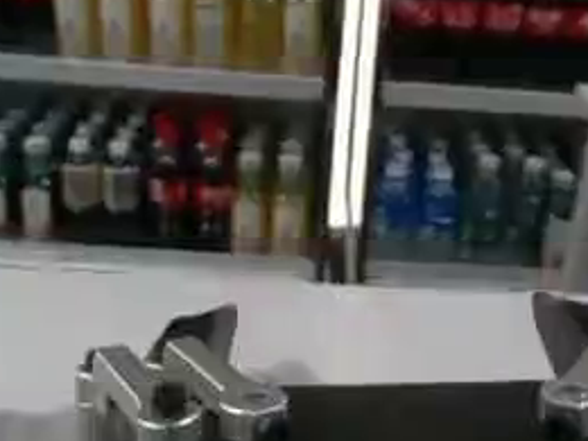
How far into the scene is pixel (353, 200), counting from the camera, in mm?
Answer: 1214 millimeters.
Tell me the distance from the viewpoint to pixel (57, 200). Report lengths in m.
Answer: 1.343 meters.
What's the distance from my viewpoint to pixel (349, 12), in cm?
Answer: 105.7 centimeters.
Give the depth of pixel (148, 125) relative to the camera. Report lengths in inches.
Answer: 53.9 inches.
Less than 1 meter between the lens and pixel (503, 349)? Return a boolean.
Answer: True
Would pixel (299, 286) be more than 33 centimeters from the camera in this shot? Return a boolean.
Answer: True
